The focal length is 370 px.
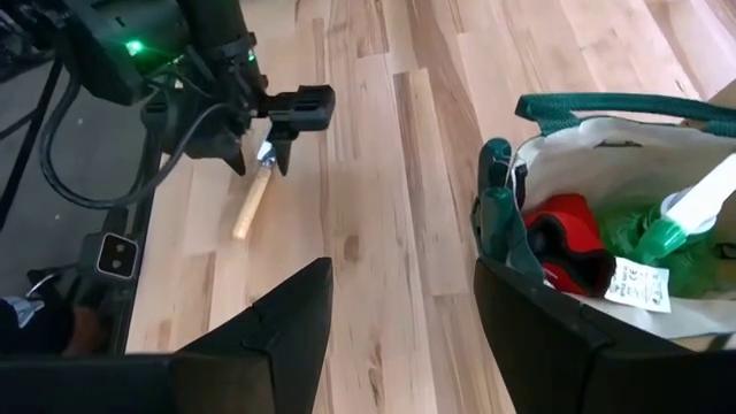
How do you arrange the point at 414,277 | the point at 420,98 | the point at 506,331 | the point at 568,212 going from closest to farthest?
the point at 506,331 → the point at 568,212 → the point at 414,277 → the point at 420,98

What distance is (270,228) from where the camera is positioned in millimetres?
417

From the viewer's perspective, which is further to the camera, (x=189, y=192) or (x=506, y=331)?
(x=189, y=192)

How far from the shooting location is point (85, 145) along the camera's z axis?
71.90 inches

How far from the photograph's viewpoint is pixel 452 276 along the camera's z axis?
0.358 m

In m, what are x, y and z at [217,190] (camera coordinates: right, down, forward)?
(-0.191, -0.021, 0.451)

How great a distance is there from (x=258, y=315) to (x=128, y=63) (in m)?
0.251

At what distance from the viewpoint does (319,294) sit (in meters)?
0.084

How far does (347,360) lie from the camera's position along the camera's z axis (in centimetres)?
34.5

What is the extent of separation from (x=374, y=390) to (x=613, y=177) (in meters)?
0.264

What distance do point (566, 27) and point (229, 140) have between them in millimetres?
417

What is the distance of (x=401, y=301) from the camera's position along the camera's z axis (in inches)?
14.07

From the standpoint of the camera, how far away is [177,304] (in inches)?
15.76

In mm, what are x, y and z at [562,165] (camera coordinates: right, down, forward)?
(130, -29, 256)

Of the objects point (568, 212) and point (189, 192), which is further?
point (189, 192)

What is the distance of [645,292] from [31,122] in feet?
8.760

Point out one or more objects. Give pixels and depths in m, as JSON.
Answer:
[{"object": "green spray bottle", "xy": [667, 235], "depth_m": 0.179}]

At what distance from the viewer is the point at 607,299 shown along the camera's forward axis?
20.5 cm
